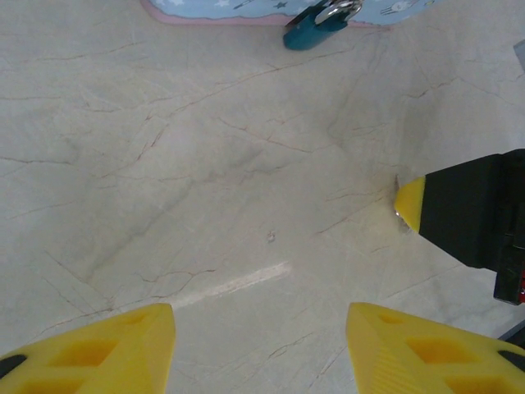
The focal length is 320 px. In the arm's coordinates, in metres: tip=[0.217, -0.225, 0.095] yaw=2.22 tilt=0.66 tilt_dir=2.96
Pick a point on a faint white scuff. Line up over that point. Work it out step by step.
Faint white scuff: pixel (234, 283)
Where the gripper would land: (181, 264)
Offset right in the image ~ 0.029 m
Offset up in the image ~ -0.013 m
Image right, in the arm's axes = (cos(yaw), sin(yaw)) = (cos(2.22), sin(2.22)) = (-0.605, 0.797)
Image up, in the arm's axes = (-sin(yaw), cos(yaw)) = (-0.797, -0.605)
Move = offset right * image right + offset up * image up = 0.029 * (-0.605, 0.797) + (-0.013) * (-0.797, -0.605) = (-0.007, 0.031) m
Target = tip + move = (0.217, -0.225) + (-0.007, 0.031) = (0.210, -0.194) m
Distance to move = sqrt((-0.007)**2 + 0.031**2) = 0.032 m
Lined up before the move (within 0.02 m)? 0.032 >= 0.02, so no
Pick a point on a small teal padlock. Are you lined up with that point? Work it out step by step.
Small teal padlock: pixel (316, 20)
Where the gripper would land: (181, 264)
Offset right in the image ~ 0.057 m
Offset up in the image ~ 0.120 m
Image right, in the arm's axes = (cos(yaw), sin(yaw)) = (cos(2.22), sin(2.22)) = (-0.605, 0.797)
Image up, in the arm's axes = (-sin(yaw), cos(yaw)) = (-0.797, -0.605)
Move = offset right * image right + offset up * image up = 0.057 * (-0.605, 0.797) + 0.120 * (-0.797, -0.605) = (-0.130, -0.027) m
Target = tip + move = (0.217, -0.225) + (-0.130, -0.027) = (0.087, -0.252) m
Distance to move = sqrt((-0.130)**2 + (-0.027)**2) = 0.133 m
Lined up (within 0.02 m)? 0.133 >= 0.02, so no
